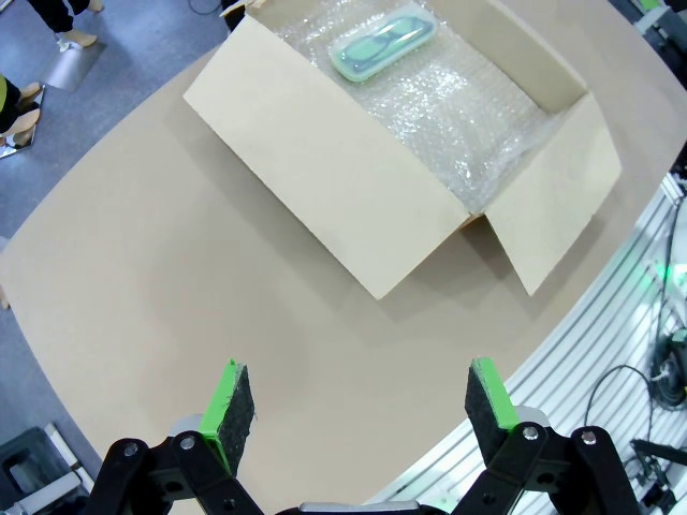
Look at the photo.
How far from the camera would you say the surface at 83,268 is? 43.6 centimeters
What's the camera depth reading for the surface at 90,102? 141.1 centimeters
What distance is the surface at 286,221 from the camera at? 45.3 centimeters
